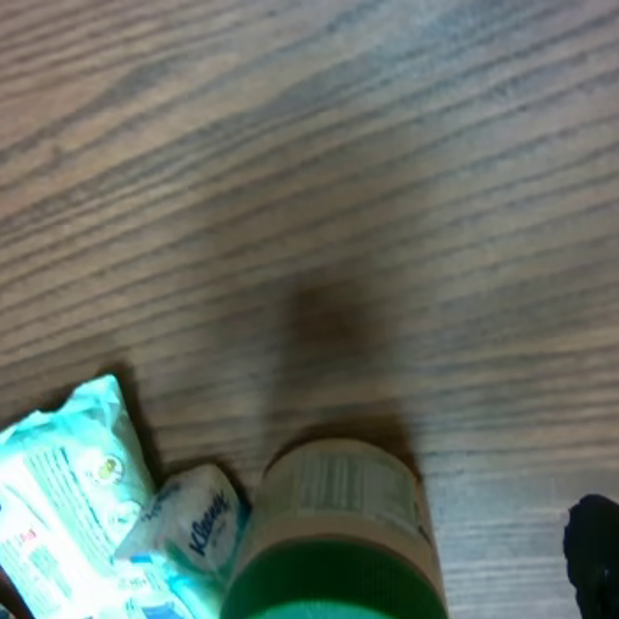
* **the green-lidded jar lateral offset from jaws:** right by 0.4 inches
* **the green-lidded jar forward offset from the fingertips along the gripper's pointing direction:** 1.3 inches
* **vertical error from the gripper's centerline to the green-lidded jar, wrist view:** down by 1.9 inches
